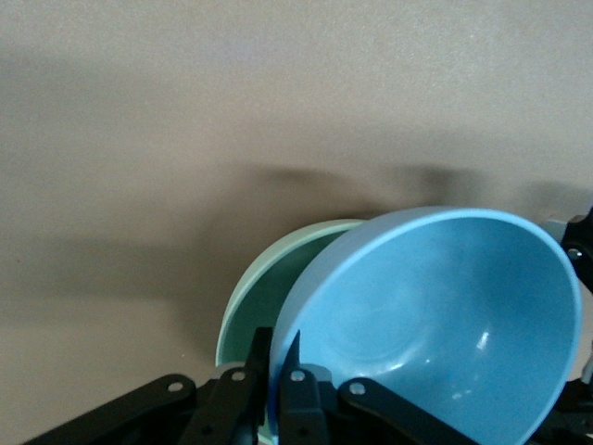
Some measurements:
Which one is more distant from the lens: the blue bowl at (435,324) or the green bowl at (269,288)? the green bowl
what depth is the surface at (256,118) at roughly 18.5 cm
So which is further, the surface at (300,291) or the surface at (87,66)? the surface at (87,66)
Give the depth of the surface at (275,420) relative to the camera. roughly 12.0 cm
